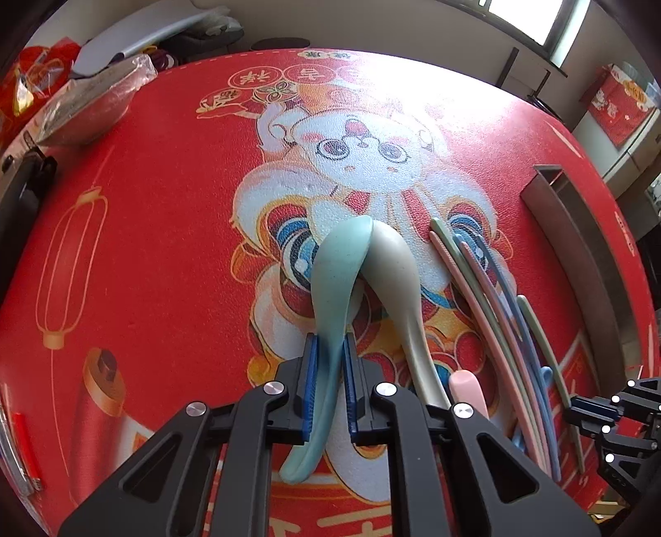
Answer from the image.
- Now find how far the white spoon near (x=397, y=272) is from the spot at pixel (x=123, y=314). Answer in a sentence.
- A straight line from the spot at pixel (x=123, y=314) to the white spoon near (x=397, y=272) would be 6.7 inches long.
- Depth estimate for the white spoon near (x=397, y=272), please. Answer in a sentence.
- The range from the camera to the white spoon near (x=397, y=272) is 5.1 inches.
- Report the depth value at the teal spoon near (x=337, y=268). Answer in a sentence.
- The distance between the lens and the teal spoon near (x=337, y=268) is 4.7 inches.
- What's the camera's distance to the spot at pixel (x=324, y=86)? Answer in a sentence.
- Seen from the camera, the spot at pixel (x=324, y=86) lies at a depth of 9.6 inches.
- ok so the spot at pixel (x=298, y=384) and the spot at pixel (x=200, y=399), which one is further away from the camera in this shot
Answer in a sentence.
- Comparing how far the spot at pixel (x=298, y=384) and the spot at pixel (x=200, y=399) are from the camera, the farther is the spot at pixel (x=200, y=399).
